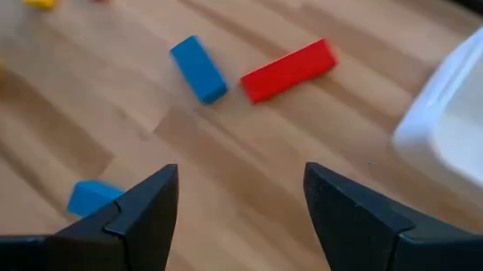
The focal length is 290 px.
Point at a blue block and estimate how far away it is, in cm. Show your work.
Position in the image: (197, 69)
Edges: (181, 42), (217, 98)
Size in pixels = sqrt((217 - 181)^2 + (98 - 42)^2) = 67 px
Physical size ≈ 6.6 cm
Distance from the camera = focal length * physical size / size in pixels = 290 * 6.6 / 67 = 28.6 cm
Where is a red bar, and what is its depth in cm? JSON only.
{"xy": [288, 70], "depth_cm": 28.1}
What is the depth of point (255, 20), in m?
0.310
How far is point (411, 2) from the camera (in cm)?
28.8
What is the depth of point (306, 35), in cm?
29.9
